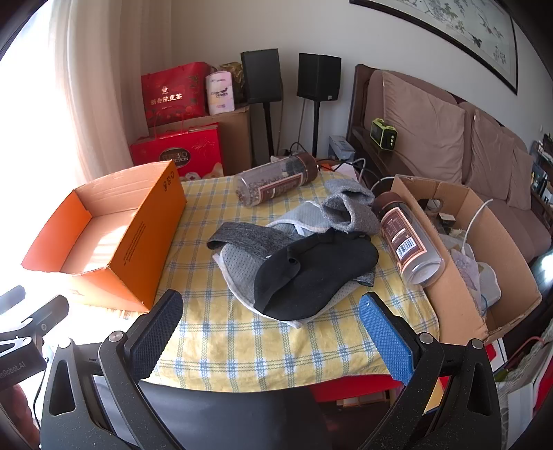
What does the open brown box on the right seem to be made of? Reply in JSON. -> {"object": "open brown box", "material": "cardboard"}
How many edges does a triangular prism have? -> A triangular prism has nine edges.
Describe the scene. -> A table with a yellow checked cloth holds a pile of grey and black fabric items, with an empty orange box on the left and an open brown box of assorted things on the right. Two clear cylindrical containers lie near the pile, and black robot grippers reach in from the bottom. Behind the table are a curtain, red boxes, two black speakers on stands and a brown sofa.
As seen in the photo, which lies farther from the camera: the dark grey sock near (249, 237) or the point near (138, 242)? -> the dark grey sock
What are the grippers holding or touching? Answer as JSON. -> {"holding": null, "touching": null}
